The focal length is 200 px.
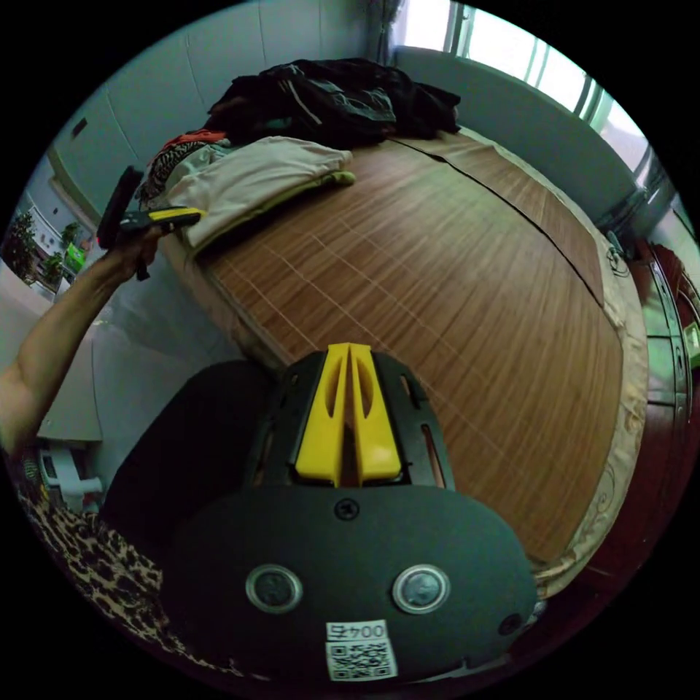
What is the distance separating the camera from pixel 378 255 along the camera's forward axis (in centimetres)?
32.0

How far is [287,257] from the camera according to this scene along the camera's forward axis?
0.31 meters

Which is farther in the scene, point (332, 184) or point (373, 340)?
point (332, 184)

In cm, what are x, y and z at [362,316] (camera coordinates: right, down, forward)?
(1.5, -5.6, 28.8)

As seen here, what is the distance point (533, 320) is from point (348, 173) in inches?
19.86

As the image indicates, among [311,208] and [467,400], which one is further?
[311,208]

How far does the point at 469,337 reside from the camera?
286 mm

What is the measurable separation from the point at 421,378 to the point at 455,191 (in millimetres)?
519

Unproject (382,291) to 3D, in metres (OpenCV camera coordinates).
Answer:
(0.047, -0.099, 0.301)

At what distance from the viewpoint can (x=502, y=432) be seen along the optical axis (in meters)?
0.25

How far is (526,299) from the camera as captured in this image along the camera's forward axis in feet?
1.04

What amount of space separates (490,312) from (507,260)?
0.17m

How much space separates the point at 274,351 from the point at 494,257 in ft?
1.52

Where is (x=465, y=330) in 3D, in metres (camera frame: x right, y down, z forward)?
(0.179, -0.039, 0.289)

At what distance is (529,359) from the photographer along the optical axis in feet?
0.92

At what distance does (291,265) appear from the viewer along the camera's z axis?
31.0 centimetres

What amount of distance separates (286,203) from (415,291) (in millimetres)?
337

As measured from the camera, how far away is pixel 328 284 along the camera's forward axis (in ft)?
0.99

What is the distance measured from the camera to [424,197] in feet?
1.24

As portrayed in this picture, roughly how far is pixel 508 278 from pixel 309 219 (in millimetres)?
419

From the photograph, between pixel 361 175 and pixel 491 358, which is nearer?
pixel 491 358
